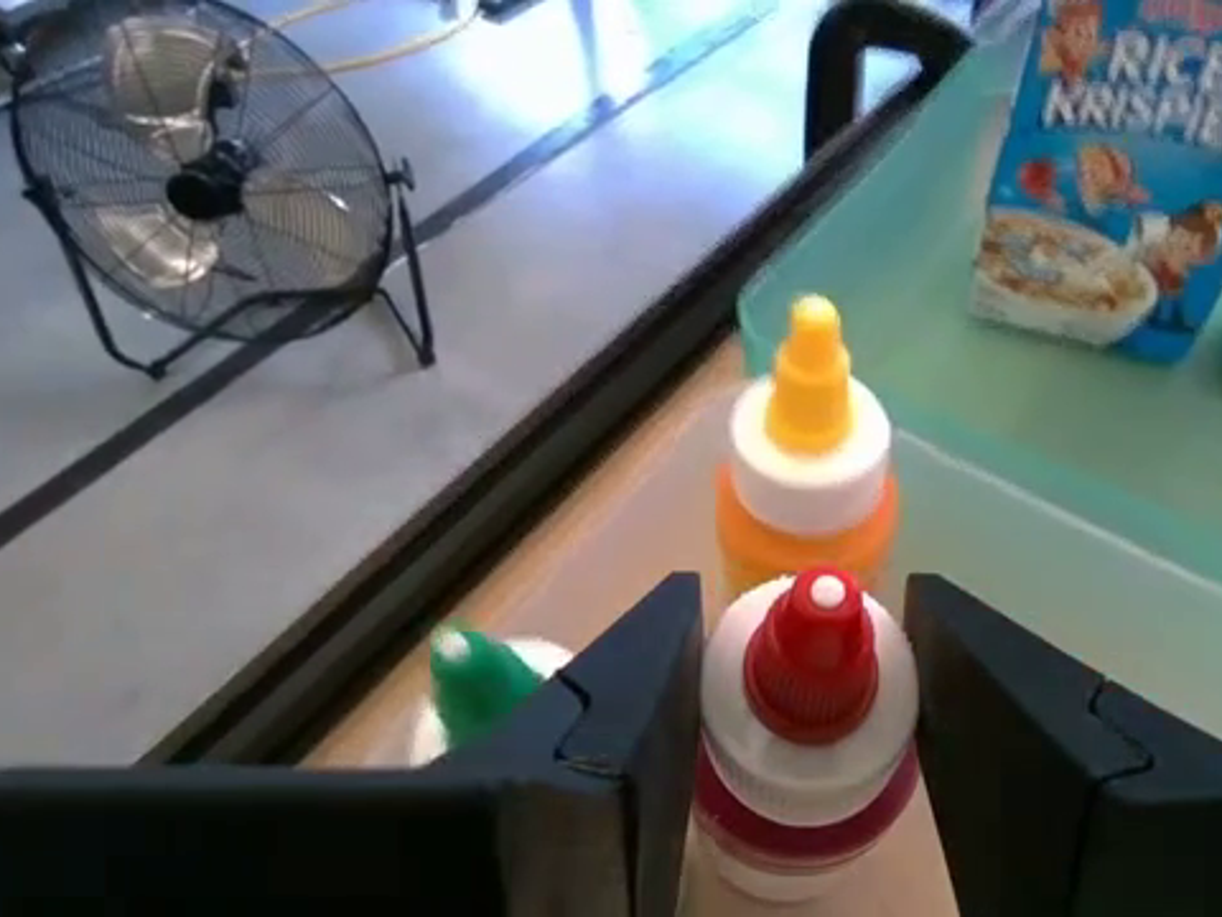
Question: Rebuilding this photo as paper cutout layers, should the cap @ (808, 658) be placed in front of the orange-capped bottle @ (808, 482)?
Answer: yes

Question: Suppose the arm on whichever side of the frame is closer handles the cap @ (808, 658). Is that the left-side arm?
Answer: no

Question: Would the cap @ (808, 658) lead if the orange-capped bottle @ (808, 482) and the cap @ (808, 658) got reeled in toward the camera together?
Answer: yes

